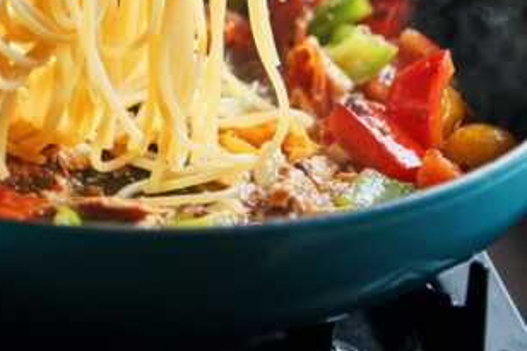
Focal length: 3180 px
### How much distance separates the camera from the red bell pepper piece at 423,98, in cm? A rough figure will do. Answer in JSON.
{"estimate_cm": 107}

